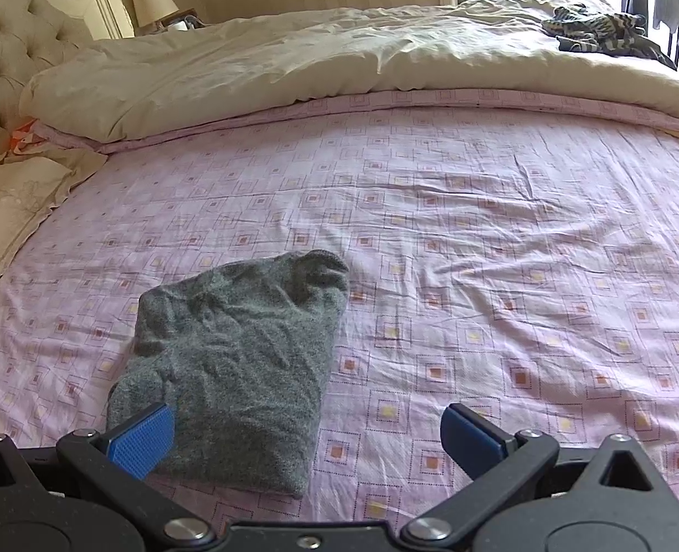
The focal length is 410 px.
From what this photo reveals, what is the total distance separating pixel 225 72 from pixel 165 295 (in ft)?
1.973

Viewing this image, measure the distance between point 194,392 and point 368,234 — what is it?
0.897ft

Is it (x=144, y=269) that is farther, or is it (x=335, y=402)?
(x=144, y=269)

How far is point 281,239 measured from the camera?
1.694 feet

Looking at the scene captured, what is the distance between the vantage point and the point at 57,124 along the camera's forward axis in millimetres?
816

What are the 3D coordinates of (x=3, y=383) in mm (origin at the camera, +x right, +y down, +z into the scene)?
(-467, 140, 421)

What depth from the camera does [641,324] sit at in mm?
349

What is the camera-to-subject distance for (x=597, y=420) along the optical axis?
29.5 cm

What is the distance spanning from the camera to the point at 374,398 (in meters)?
0.346

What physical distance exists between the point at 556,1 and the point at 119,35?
5.595 ft

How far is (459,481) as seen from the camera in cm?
28.3

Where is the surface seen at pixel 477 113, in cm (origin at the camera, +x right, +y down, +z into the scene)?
(25.8, -30.3, 69.7)

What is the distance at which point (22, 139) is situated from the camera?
0.845 metres

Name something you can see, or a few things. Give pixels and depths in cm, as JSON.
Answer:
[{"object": "dark patterned cloth", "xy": [598, 26], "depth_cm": 76.1}, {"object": "beige duvet", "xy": [333, 60], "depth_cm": 72.9}, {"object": "lamp", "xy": [150, 2], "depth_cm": 148.8}]

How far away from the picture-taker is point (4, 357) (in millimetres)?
456

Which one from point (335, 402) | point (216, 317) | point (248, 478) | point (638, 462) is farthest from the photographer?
point (216, 317)

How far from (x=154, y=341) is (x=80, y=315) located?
0.190m

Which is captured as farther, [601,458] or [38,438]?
[38,438]
